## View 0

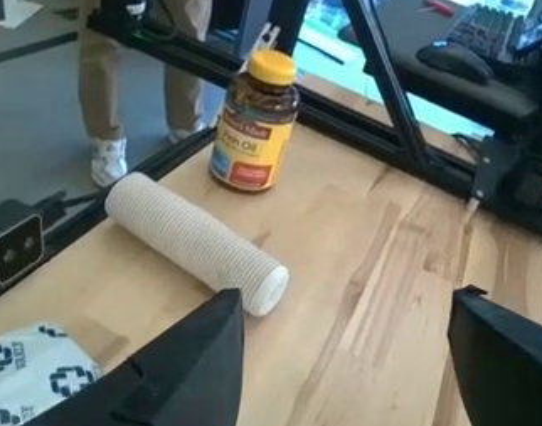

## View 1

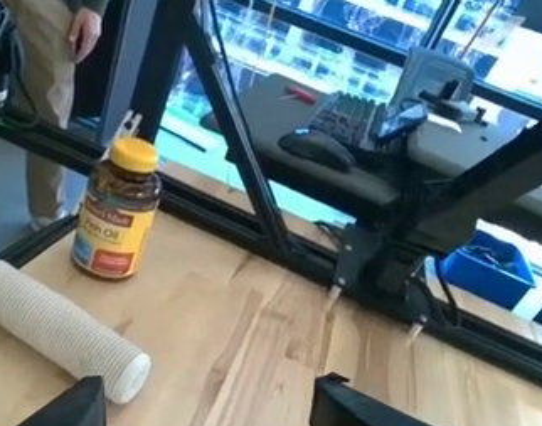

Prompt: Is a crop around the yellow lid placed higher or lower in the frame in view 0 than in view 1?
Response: Higher.

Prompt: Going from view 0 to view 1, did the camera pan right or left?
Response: Right.

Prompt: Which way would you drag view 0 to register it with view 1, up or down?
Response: Down.

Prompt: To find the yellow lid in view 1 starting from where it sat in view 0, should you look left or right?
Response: Left.

